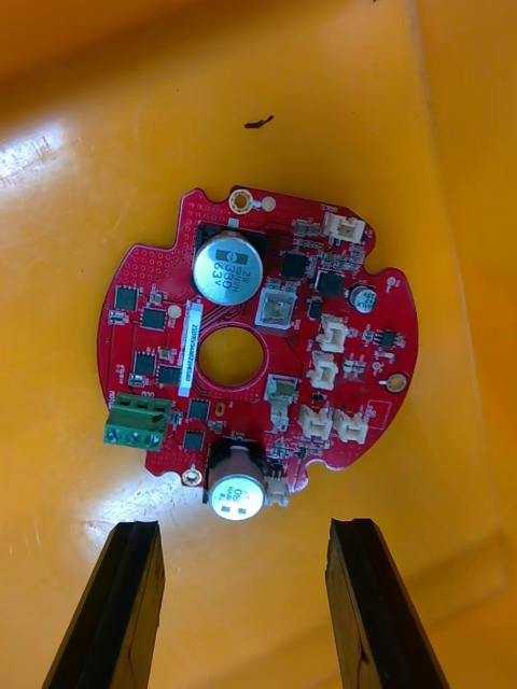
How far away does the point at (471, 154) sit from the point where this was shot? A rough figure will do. 0.11 m.
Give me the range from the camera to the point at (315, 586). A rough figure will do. 0.18 m.
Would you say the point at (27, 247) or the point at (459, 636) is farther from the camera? The point at (459, 636).
